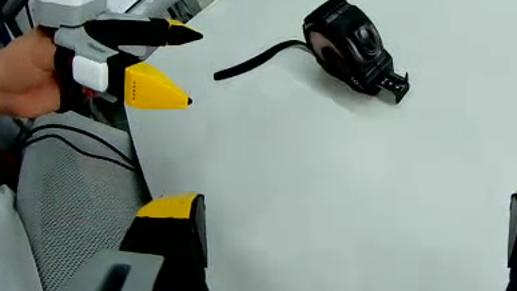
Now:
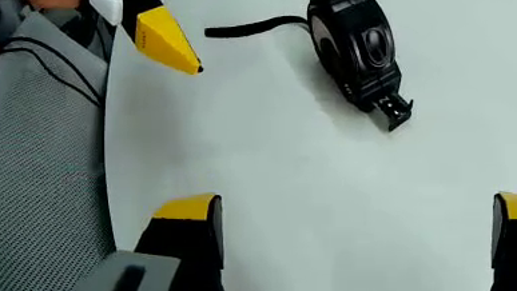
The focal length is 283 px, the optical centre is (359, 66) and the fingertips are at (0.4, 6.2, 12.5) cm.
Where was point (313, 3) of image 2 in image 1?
[308, 22]
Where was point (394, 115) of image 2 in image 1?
[397, 89]
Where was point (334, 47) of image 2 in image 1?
[336, 51]
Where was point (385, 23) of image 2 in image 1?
[368, 20]
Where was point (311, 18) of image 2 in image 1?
[309, 34]
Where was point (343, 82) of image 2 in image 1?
[349, 76]
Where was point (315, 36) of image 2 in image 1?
[316, 48]
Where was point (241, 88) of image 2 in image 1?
[265, 110]
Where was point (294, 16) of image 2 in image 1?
[289, 41]
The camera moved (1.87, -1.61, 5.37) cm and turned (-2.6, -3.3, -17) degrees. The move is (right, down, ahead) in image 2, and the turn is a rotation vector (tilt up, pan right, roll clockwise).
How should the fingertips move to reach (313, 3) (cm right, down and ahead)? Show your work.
Same point in image 1: (308, 22)
Lens distortion: small
Without the rotation = (308, 22) rotated by (2.6, 3.3, 17) degrees = (341, -1)
Disparity in x = 341 - 313 = 28 px
Pixels from centre = 341 - 359 = -18 px
Depth = (focal length × move right - pixels from centre × move ahead) / disparity = (283 × 1.87 - (-18) × 5.37) / 28 = (529.21 - (-96.66)) / 28 = 625.87 / 28 = 22.4 cm
Right of the camera = (x - centre x) × depth / focal length = (313 - 359) × 22.4 / 283 = -3.6 cm
Down from the camera = (y - centre y) × depth / focal length = (3 - 66) × 22.4 / 283 = -5.0 cm
From the fingertips = (right, down, depth) - fingertips = (-3.6, -5.0, 22.4) - (0.4, 6.2, 12.5) = (-4.0, -11.2, 9.9) cm
Is that point where the fingertips would close? no
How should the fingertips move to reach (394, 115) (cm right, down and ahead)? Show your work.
Same point in image 1: (397, 89)
Lens distortion: small
Without the rotation = (397, 89) rotated by (2.6, 3.3, 17) degrees = (407, 89)
Disparity in y = 89 - 115 = -26 px
Pixels from centre = 89 - 66 = 23 px
Depth = (focal length × move down - pixels from centre × move ahead) / disparity = (283 × (-1.61) - 23 × 5.37) / (-26) = (-455.63 - 123.51) / (-26) = -579.14 / (-26) = 22.3 cm
Right of the camera = (x - centre x) × depth / focal length = (394 - 359) × 22.3 / 283 = 2.8 cm
Down from the camera = (y - centre y) × depth / focal length = (115 - 66) × 22.3 / 283 = 3.9 cm
From the fingertips = (right, down, depth) - fingertips = (2.8, 3.9, 22.3) - (0.4, 6.2, 12.5) = (2.4, -2.3, 9.8) cm
Is that point where the fingertips would close? no
